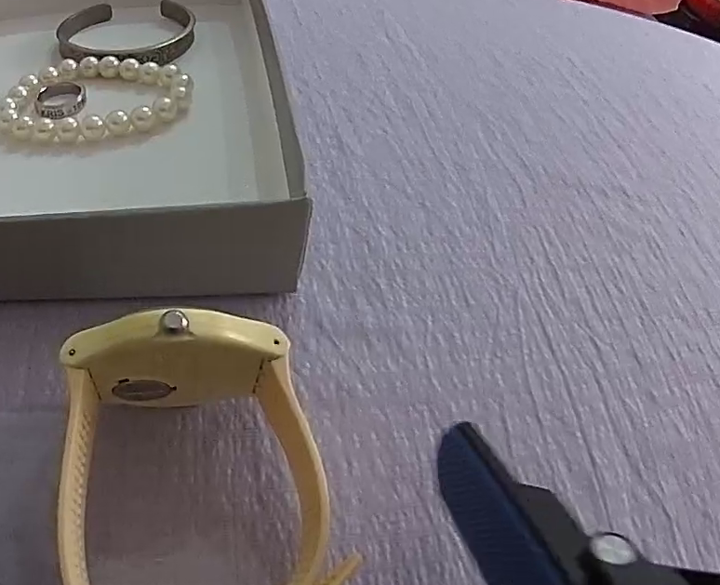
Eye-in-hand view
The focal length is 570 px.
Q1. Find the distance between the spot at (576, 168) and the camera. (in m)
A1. 0.234

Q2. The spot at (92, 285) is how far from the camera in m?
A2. 0.139

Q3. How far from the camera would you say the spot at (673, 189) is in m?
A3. 0.244

